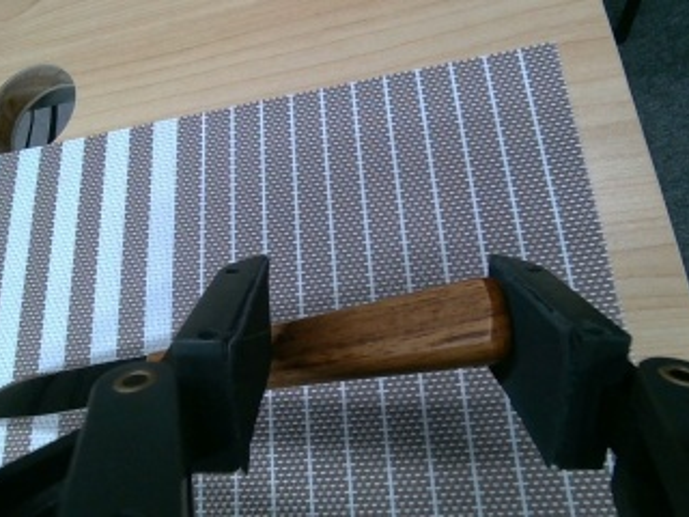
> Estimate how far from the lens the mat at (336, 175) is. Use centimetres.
17.6 centimetres
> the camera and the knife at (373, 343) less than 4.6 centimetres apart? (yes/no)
No
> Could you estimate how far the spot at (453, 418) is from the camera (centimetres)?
14.6 centimetres
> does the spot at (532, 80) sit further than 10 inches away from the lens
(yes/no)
No
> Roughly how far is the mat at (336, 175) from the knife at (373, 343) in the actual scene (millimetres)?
95 millimetres
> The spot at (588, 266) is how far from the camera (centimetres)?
15.1 centimetres
